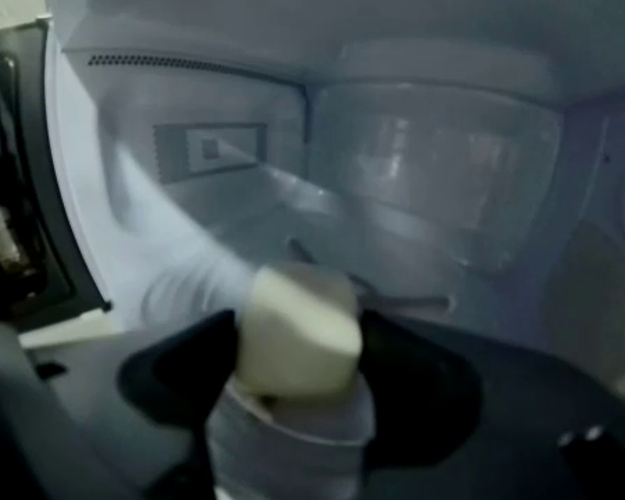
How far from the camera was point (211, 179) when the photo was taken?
19.8cm

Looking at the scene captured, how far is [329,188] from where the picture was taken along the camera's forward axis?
0.879ft

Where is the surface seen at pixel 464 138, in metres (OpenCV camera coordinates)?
(0.145, -0.097, 0.155)

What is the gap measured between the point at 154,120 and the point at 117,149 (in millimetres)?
40

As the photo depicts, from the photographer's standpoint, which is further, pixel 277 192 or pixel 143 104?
pixel 277 192

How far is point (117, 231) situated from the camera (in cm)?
12.4

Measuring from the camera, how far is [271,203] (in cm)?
25.8

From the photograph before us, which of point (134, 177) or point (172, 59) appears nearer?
point (172, 59)

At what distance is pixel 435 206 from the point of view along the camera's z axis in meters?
0.20

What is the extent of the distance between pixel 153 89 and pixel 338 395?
0.739 feet

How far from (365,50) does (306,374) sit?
249mm

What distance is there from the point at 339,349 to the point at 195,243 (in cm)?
16.5

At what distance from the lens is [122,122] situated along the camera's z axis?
0.10 meters

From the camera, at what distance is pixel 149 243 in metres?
0.15

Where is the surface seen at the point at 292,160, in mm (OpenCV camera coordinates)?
(-26, -119, 260)

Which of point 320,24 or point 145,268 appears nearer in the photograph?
point 320,24

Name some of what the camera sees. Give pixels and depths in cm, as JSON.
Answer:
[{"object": "food", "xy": [295, 329], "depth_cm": 8.4}]

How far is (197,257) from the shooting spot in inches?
6.95
